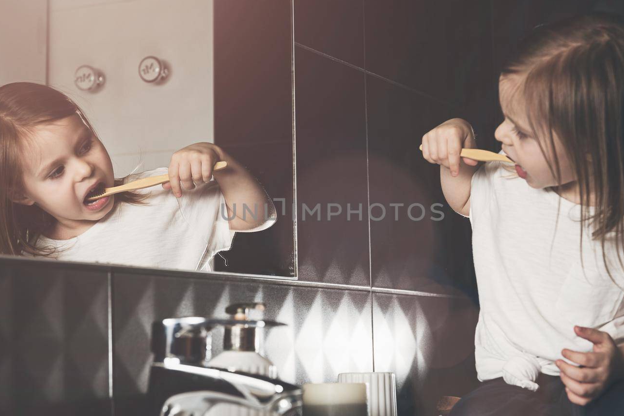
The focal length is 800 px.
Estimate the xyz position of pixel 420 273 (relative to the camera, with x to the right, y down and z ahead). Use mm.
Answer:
(191, 115, 1400)

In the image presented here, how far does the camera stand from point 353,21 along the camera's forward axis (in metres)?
1.25

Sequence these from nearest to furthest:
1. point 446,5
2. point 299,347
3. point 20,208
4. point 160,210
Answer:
1. point 20,208
2. point 160,210
3. point 299,347
4. point 446,5

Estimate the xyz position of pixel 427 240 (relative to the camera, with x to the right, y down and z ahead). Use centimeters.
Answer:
(21, 6, 142)

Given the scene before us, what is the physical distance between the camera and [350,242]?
3.93 ft

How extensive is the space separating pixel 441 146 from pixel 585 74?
0.72 ft

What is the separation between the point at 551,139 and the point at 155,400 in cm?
64

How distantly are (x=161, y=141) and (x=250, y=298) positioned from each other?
0.23 metres

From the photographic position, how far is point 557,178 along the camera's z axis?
1088 mm

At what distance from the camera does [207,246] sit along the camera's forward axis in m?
0.91

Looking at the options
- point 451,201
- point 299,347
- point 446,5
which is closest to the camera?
point 299,347

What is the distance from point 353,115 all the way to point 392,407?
442 mm

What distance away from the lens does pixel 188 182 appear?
2.91ft

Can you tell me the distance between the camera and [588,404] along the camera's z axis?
1.02 metres

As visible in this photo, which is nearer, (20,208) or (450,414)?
(20,208)

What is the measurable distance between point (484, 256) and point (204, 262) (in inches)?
20.6

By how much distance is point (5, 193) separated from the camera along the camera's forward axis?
0.68 meters

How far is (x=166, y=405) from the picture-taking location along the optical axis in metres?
0.69

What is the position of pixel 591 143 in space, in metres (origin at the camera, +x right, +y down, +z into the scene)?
(0.38, -0.09, 1.06)

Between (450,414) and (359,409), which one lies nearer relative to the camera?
(359,409)

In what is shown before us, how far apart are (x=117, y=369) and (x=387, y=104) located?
0.73 metres

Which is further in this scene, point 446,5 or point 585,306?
point 446,5

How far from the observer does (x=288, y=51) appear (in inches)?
42.2
